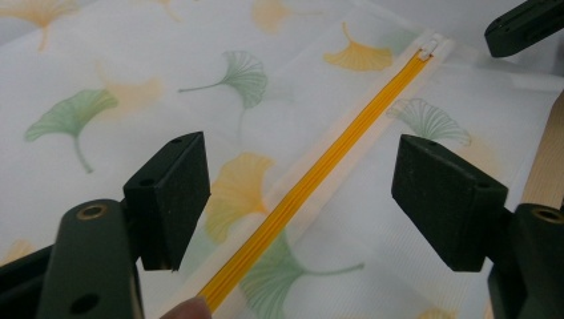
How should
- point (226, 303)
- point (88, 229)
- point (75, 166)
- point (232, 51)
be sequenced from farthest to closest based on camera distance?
point (232, 51) > point (75, 166) > point (226, 303) > point (88, 229)

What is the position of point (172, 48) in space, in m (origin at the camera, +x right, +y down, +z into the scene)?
(-0.084, -0.085, 0.219)

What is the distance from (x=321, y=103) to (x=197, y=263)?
5.00 inches

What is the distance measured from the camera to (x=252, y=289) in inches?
5.45

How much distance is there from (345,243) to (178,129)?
12.0 centimetres

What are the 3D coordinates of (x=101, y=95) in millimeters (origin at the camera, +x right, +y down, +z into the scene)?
(-121, -44, 193)

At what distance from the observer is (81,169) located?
16.4 centimetres

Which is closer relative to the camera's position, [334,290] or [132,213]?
[132,213]

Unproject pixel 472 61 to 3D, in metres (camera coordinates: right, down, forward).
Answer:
(0.156, -0.080, 0.234)

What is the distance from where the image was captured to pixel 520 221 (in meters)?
0.067

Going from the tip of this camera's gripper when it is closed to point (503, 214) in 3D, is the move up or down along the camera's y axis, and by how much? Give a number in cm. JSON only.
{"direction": "down", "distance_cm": 1.9}

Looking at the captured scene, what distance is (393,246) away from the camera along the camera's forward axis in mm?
154

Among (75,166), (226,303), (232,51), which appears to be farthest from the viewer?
(232,51)

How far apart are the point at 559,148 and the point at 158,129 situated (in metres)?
0.269

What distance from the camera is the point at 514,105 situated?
0.704 ft

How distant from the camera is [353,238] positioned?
0.154 m

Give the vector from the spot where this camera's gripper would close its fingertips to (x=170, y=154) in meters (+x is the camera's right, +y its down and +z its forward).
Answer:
(-0.039, 0.003, -0.020)

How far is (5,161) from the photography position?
0.165 m

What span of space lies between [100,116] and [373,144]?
176mm

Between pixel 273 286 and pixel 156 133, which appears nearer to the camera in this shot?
pixel 273 286

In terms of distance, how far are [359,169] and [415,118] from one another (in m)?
0.061

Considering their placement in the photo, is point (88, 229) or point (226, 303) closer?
point (88, 229)

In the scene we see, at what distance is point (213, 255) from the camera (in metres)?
0.145

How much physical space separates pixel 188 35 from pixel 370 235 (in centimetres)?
19.9

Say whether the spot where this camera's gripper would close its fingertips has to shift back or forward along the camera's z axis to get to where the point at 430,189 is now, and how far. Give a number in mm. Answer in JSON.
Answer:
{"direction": "back", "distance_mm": 19}

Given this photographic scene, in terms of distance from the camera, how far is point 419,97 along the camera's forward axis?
0.208m

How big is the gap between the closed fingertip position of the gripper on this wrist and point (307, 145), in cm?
7.4
